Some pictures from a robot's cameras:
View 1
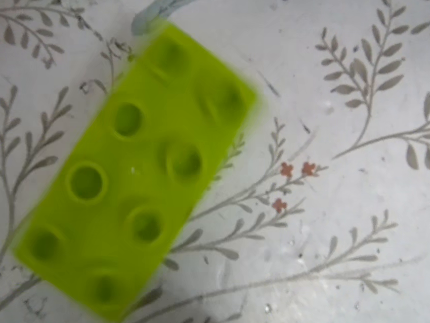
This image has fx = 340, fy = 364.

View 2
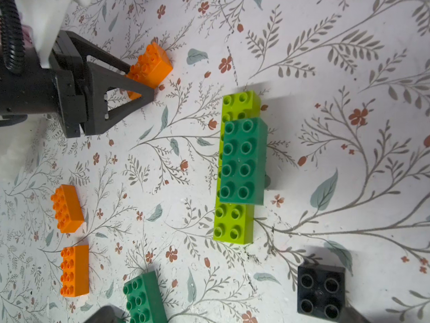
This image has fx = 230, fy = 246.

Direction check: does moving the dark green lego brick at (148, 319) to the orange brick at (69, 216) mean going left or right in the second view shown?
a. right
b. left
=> b. left
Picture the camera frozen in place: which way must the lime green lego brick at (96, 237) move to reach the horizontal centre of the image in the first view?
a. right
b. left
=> a. right
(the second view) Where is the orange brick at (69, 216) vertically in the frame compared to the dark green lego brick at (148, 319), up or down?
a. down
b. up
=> b. up
